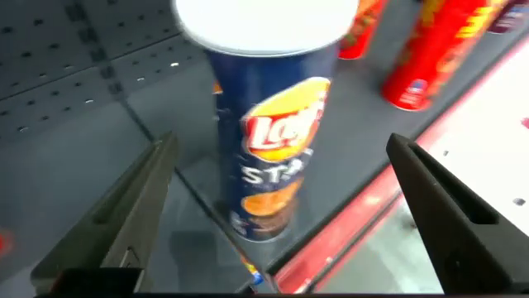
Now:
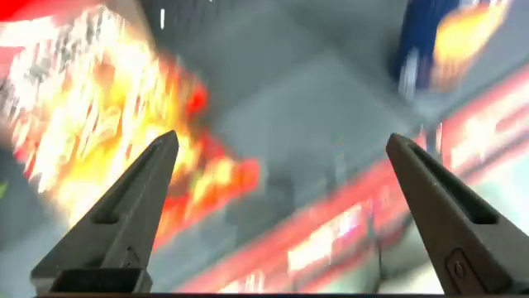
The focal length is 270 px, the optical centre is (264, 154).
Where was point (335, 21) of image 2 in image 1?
[182, 135]
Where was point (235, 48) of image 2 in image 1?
[60, 162]
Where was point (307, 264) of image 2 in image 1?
out of view
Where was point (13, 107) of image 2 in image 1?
out of view
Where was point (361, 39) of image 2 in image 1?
[206, 158]
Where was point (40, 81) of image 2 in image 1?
out of view
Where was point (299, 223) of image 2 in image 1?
out of view
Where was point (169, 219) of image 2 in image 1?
out of view
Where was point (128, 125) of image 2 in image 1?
out of view
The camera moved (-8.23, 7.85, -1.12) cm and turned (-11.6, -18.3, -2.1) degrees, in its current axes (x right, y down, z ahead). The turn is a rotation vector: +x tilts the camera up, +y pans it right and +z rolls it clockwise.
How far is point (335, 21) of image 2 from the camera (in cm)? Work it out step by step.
Match in image 1: (182, 135)
Lens distortion: small
Corrected for the turn = (182, 135) rotated by (11.6, 18.3, 2.1) degrees = (271, 79)
Disparity in x = 271 − 335 = -64 px
Pixels from centre = 271 − 264 = 7 px
Depth = (focal length × move right − pixels from centre × move ahead) / disparity = (270 × (-8.23) − 7 × (-1.12)) / (-64) = (-2222.1 − (-7.84)) / (-64) = -2214.26 / (-64) = 34.6 cm
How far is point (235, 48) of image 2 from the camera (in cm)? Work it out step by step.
Match in image 1: (60, 162)
Lens distortion: small
Corrected for the turn = (60, 162) rotated by (11.6, 18.3, 2.1) degrees = (171, 105)
Disparity in x = 171 − 235 = -64 px
Pixels from centre = 171 − 264 = -93 px
Depth = (focal length × move right − pixels from centre × move ahead) / disparity = (270 × (-8.23) − (-93) × (-1.12)) / (-64) = (-2222.1 − 104.16) / (-64) = -2326.26 / (-64) = 36.3 cm
